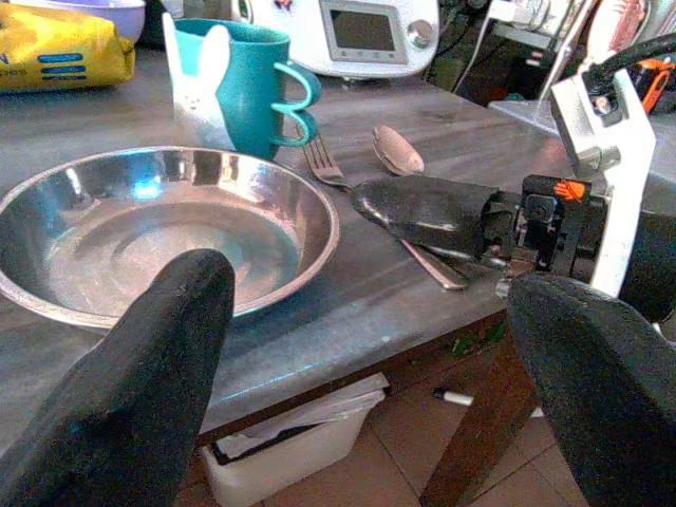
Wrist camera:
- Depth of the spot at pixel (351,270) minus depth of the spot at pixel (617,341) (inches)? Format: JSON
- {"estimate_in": 6.6}
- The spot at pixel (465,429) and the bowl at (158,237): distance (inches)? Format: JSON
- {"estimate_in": 22.5}
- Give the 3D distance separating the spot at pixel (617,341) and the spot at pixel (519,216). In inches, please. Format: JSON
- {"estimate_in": 5.5}
